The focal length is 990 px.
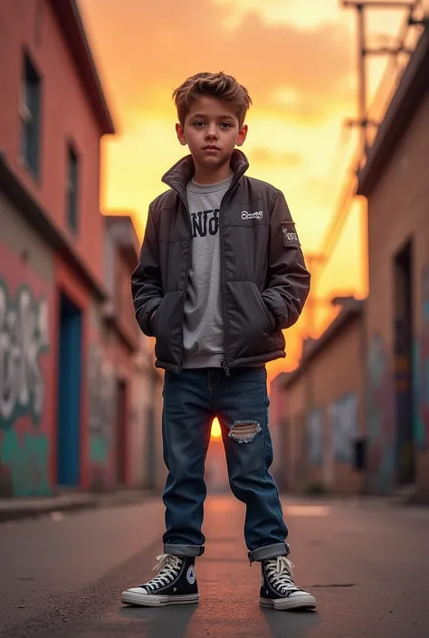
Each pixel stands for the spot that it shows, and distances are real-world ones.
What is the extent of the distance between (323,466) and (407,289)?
57.0ft

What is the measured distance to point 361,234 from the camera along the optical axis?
856 inches

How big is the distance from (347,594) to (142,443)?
31118mm

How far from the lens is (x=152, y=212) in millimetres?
3666

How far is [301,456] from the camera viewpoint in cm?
4238

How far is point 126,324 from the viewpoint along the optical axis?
96.8 feet

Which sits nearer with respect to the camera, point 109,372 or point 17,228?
point 17,228

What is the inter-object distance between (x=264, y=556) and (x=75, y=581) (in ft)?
3.77

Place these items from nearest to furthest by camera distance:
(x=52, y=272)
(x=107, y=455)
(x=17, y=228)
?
(x=17, y=228)
(x=52, y=272)
(x=107, y=455)

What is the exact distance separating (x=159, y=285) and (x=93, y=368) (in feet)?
53.2

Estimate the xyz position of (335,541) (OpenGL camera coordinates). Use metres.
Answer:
(0.80, -1.47, -6.56)

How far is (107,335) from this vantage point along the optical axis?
22234 mm

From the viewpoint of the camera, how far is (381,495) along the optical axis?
729 inches

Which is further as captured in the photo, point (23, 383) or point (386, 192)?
point (386, 192)

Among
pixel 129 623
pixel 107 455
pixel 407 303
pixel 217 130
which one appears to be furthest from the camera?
pixel 107 455

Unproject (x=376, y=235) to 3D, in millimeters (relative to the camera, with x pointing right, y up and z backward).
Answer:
(3081, 1588, -18922)

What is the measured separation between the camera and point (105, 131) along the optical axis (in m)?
20.5

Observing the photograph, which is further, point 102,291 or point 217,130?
point 102,291

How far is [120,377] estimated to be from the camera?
26.7 metres

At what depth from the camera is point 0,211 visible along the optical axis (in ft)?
36.5

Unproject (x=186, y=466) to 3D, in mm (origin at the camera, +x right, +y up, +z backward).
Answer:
(-93, -499, -3354)

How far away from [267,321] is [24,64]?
437 inches

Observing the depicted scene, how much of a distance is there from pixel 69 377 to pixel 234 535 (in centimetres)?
1078
